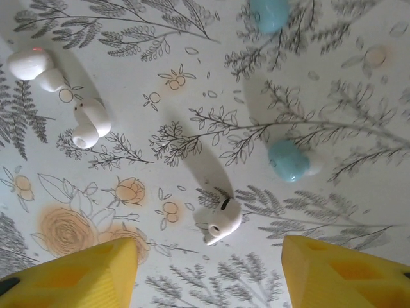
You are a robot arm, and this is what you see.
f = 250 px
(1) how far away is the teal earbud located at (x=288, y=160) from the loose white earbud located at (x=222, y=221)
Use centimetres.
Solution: 4.5 cm
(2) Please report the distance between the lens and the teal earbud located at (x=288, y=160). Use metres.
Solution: 0.119 m
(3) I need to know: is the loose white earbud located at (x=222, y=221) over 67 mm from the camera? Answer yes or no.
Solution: yes
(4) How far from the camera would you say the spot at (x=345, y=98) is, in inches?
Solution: 4.8 in
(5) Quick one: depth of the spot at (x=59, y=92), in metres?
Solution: 0.140 m
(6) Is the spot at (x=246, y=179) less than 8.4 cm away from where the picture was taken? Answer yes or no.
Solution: no
